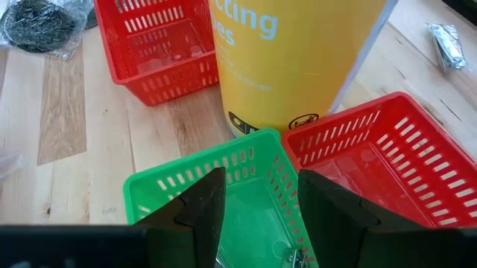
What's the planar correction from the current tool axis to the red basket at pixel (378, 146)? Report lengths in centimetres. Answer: The in-plane displacement from the gripper axis to the red basket at pixel (378, 146) amounts to 12.0 centimetres to the right and 3.4 centimetres down.
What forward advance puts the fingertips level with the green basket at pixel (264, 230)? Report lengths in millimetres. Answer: About 60 millimetres along the axis.
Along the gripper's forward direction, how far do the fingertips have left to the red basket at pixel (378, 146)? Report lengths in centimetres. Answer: 11.1 centimetres from the fingertips.
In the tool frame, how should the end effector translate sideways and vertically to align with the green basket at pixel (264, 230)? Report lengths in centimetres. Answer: To center the green basket at pixel (264, 230) on the tool axis, the gripper moves 1.0 centimetres to the right and 8.6 centimetres down.
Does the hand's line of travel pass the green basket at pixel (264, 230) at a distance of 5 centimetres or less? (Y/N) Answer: N
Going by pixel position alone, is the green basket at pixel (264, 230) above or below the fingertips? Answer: In the picture, the green basket at pixel (264, 230) is below the fingertips.
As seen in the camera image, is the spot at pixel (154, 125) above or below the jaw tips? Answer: The spot at pixel (154, 125) appears above the jaw tips in the camera image.
